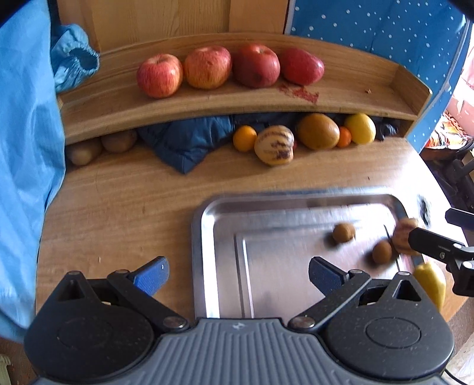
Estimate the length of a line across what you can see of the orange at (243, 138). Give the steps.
True span: about 3.7 cm
Edges: (240, 151), (248, 125)
Apparent span = sqrt((248 - 240)^2 + (151 - 125)^2) = 27 px
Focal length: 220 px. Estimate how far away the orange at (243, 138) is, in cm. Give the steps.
Distance = focal length * true span / apparent span = 220 * 3.7 / 27 = 30.1 cm
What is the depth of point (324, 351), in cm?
4.5
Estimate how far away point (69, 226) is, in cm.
22.5
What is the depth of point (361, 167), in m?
0.312
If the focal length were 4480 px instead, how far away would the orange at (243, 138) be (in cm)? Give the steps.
Distance = focal length * true span / apparent span = 4480 * 3.7 / 27 = 613.9 cm
